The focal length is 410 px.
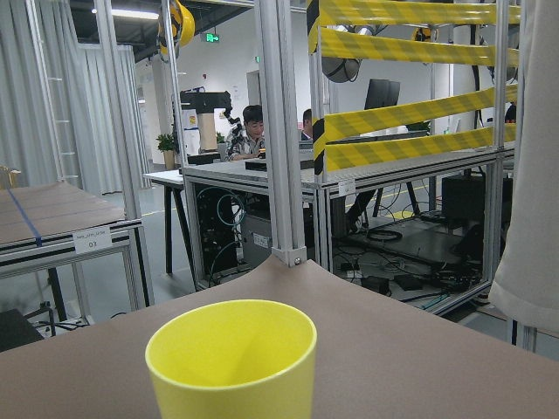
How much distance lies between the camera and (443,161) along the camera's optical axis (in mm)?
1734

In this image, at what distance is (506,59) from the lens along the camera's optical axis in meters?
1.866

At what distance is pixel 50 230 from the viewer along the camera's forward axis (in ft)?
3.053

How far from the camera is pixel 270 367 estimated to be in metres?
0.219

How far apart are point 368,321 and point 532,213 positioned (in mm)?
604

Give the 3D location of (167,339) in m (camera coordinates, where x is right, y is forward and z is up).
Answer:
(-0.054, 0.197, -0.062)

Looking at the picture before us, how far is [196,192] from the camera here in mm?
2288

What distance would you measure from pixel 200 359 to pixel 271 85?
32.6 centimetres

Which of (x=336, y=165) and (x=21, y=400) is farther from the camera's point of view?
(x=336, y=165)

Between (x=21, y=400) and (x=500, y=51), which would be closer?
(x=21, y=400)

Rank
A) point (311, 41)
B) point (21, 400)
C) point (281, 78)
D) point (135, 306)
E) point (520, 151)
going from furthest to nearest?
point (311, 41), point (135, 306), point (520, 151), point (281, 78), point (21, 400)

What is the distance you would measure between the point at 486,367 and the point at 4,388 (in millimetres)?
362

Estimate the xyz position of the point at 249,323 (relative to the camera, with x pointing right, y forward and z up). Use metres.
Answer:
(-0.017, 0.221, -0.061)

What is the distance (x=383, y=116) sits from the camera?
1.532 meters

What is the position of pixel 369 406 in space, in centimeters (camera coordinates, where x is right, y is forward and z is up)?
(5.8, 26.2, -12.6)

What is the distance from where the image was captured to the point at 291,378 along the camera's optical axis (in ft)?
0.537

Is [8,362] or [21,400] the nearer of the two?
[21,400]

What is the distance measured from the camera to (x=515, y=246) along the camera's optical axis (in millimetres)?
832

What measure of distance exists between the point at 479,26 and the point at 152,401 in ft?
7.316

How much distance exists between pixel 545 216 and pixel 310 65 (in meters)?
0.815

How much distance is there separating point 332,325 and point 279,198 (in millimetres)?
173

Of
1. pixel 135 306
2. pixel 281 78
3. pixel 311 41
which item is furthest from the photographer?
pixel 311 41

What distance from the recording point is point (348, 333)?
353 millimetres
